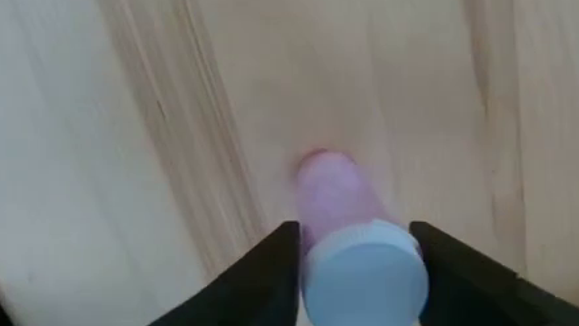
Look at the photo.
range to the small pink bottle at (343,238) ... 7.9 centimetres
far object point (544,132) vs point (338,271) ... point (544,132)
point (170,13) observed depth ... 12.6 centimetres
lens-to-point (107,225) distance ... 15.3 centimetres
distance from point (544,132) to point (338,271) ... 11.0 centimetres
